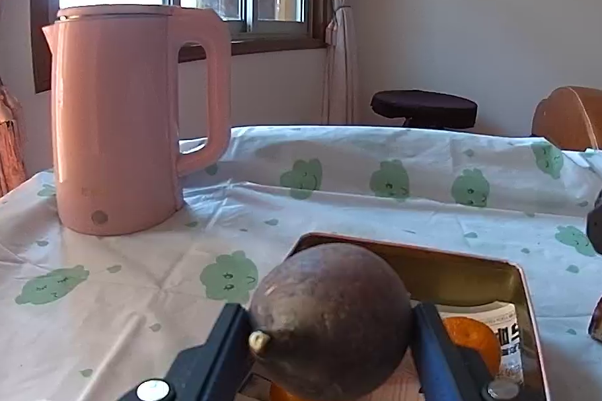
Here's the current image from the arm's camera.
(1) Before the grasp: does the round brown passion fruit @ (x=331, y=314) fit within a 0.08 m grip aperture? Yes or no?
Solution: yes
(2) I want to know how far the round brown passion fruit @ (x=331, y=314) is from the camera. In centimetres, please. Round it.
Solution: 10 cm
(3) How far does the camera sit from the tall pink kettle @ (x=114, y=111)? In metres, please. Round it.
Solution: 0.32 m
